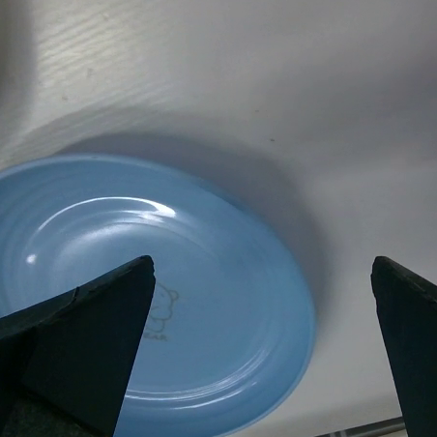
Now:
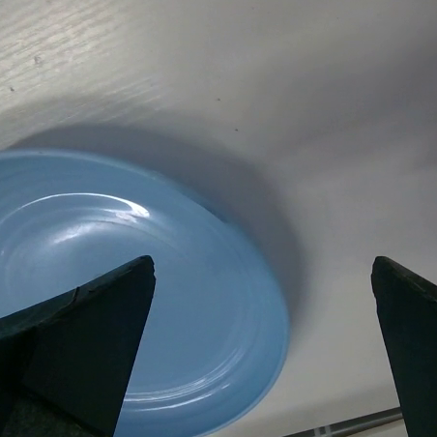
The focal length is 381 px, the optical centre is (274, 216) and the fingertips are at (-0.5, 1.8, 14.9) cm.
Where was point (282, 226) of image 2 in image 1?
[306, 224]
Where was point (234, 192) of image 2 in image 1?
[259, 192]
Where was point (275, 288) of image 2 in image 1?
[302, 286]
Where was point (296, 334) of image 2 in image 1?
[321, 332]
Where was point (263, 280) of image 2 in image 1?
[290, 278]
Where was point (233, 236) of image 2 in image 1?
[257, 233]
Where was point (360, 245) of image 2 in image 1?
[379, 242]
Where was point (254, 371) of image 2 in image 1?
[278, 372]
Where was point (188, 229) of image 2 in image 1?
[212, 227]
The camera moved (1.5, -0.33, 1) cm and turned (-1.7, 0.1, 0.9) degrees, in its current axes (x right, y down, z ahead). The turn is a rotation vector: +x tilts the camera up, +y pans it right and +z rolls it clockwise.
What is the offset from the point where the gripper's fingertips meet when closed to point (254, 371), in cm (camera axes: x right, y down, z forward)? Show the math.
Match in image 1: (278, 372)
Lens distortion: small
Without the rotation = (278, 372) rotated by (1.7, -0.1, -0.9) degrees = (280, 359)
Shift in x = 280 - 254 = 26 px
Pixels from centre = 280 - 274 = 6 px
Depth = (focal length · move right - pixels from centre · move ahead) / shift = (381 · 1.5 - 6 · 1) / 26 = (571.5 - 6) / 26 = 565.5 / 26 = 21.8 cm
Right of the camera = (x - centre x) · depth / focal length = (254 - 274) · 21.8 / 381 = -1.1 cm
Down from the camera = (y - centre y) · depth / focal length = (371 - 216) · 21.8 / 381 = 8.9 cm
From the fingertips = (right, down, depth) - fingertips = (-1.1, 8.9, 21.8) - (-0.5, 1.8, 14.9) = (-0.6, 7.1, 6.9) cm
If I closed now, would that point be between the fingertips? no
